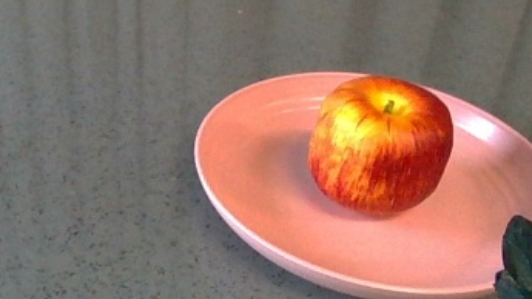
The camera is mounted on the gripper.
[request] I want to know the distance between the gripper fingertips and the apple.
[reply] around 0.211 m
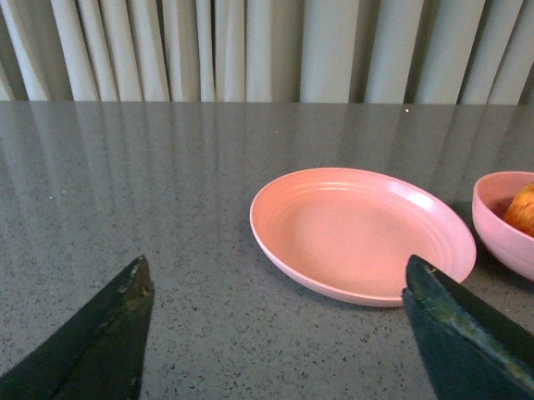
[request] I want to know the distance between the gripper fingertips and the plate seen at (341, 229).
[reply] around 0.280 m
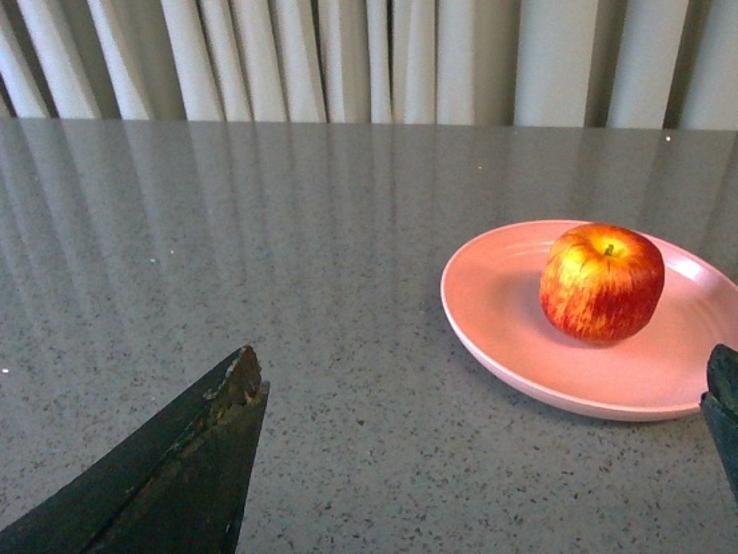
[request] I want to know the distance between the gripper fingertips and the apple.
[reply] around 0.211 m
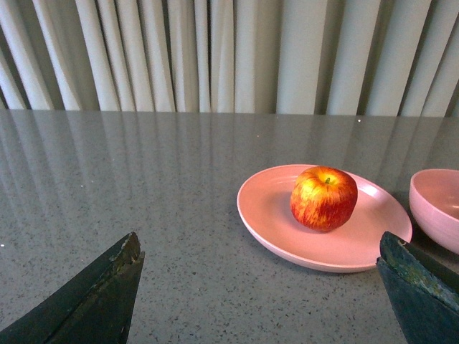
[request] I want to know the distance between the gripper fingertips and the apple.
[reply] around 0.210 m
